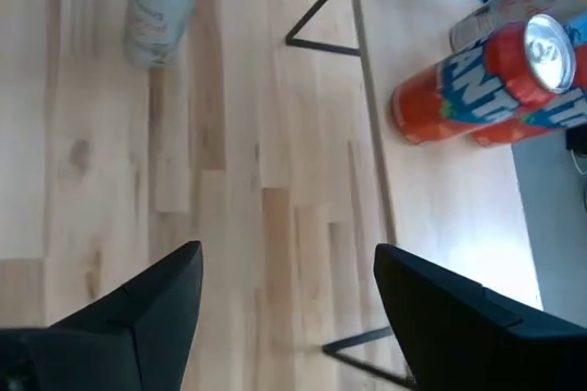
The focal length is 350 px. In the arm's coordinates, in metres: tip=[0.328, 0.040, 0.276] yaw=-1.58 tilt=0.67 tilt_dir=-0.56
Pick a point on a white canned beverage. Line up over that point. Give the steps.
White canned beverage: at (158, 16)
Where the gripper would land: (169, 263)
Error right in the picture ≈ -0.035 m
Error up in the picture ≈ 0.218 m
Picture right, in the arm's axes = (cos(yaw), sin(yaw)) = (cos(-1.58), sin(-1.58)) = (-0.009, -1.000)
Picture up, in the arm's axes = (-sin(yaw), cos(yaw)) = (1.000, -0.009)
Move = error right · picture right + error up · picture up = -0.035 · (-0.009, -1.000) + 0.218 · (1.000, -0.009) = (0.218, 0.033) m
Goal = tip + move = (0.328, 0.040) + (0.218, 0.033) = (0.546, 0.073) m
Length of the move = √(0.218² + 0.033²) = 0.220 m
Lined up before moving (within 0.02 m)? 0.220 ≥ 0.02, so no
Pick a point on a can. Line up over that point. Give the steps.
Can: at (576, 109)
Where the gripper would land: (169, 263)
Error right in the picture ≈ 0.288 m
Error up in the picture ≈ 0.125 m
Picture right, in the arm's axes = (cos(yaw), sin(yaw)) = (cos(-1.58), sin(-1.58)) = (-0.009, -1.000)
Picture up, in the arm's axes = (-sin(yaw), cos(yaw)) = (1.000, -0.009)
Move = error right · picture right + error up · picture up = 0.288 · (-0.009, -1.000) + 0.125 · (1.000, -0.009) = (0.122, -0.289) m
Goal = tip + move = (0.328, 0.040) + (0.122, -0.289) = (0.450, -0.249) m
Length of the move = √(0.122² + (-0.289)²) = 0.314 m
Lined up before moving (within 0.02 m)? 0.314 ≥ 0.02, so no
